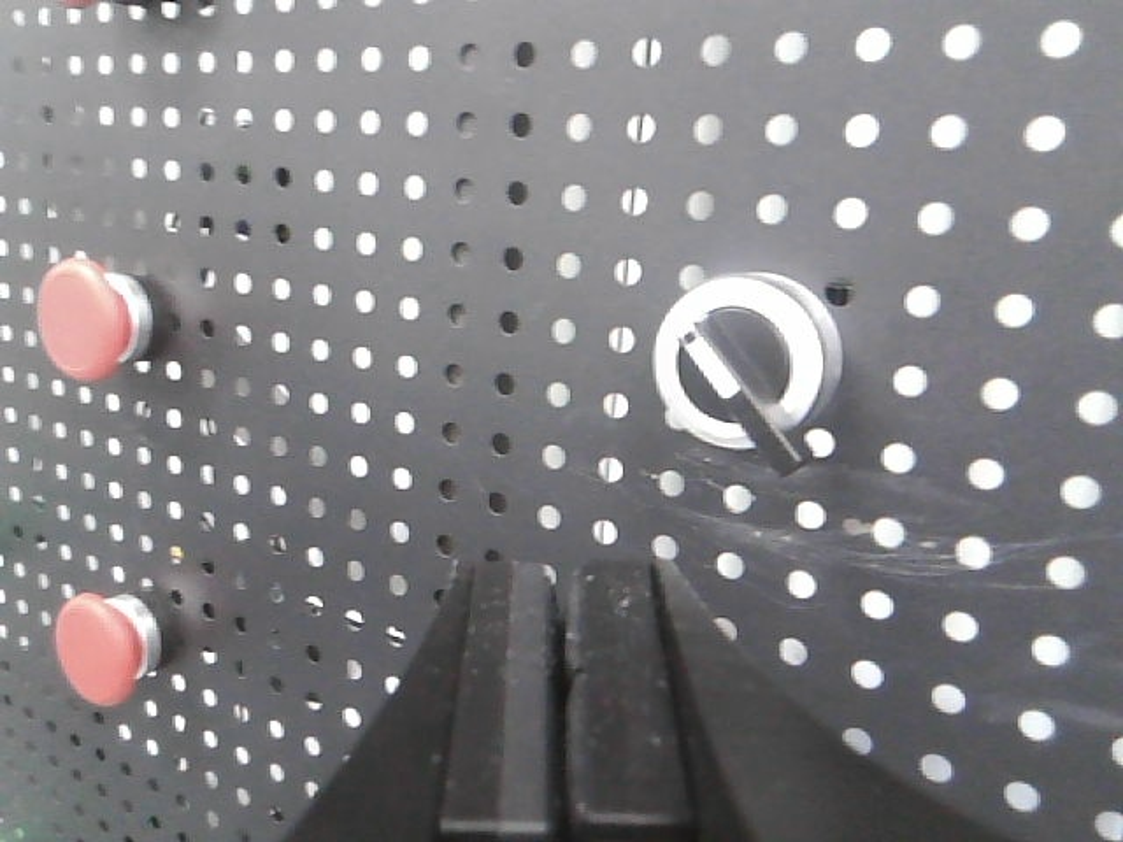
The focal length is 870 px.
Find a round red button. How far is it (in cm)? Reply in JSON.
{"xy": [99, 648], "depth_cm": 29.7}
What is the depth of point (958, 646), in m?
0.173
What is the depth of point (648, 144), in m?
0.191
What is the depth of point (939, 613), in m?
0.174
